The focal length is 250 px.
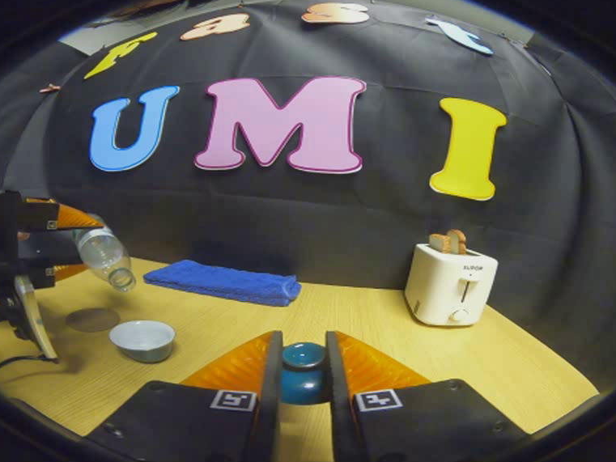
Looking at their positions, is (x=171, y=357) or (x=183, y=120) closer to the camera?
(x=171, y=357)

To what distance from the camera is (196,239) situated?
1.922ft

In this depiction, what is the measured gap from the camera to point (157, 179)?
1.801 feet

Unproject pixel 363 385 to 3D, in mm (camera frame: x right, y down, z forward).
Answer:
(23, 69, 76)

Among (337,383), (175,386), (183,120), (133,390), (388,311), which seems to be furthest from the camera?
(183,120)

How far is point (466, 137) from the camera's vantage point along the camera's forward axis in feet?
1.45

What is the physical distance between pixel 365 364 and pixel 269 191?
48.1 cm

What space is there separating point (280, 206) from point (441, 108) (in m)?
0.48

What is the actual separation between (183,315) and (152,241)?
0.38 m

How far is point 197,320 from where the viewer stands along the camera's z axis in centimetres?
34.2

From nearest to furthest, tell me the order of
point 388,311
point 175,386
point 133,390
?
point 175,386 < point 133,390 < point 388,311

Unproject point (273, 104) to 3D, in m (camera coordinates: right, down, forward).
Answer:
(-0.074, -0.324, 0.470)

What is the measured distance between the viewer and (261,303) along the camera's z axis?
44.3cm

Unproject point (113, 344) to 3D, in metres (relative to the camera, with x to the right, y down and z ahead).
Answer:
(-0.268, 0.166, 0.210)

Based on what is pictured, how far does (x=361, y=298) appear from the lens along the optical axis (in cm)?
50.7

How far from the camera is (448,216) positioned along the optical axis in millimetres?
501

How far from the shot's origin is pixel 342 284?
579 millimetres

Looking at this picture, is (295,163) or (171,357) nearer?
(171,357)

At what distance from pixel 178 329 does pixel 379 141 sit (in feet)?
1.80

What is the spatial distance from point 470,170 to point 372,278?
39.5 centimetres

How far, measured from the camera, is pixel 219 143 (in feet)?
1.66

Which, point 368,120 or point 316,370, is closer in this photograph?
point 316,370

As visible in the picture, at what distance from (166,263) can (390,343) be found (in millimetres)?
630
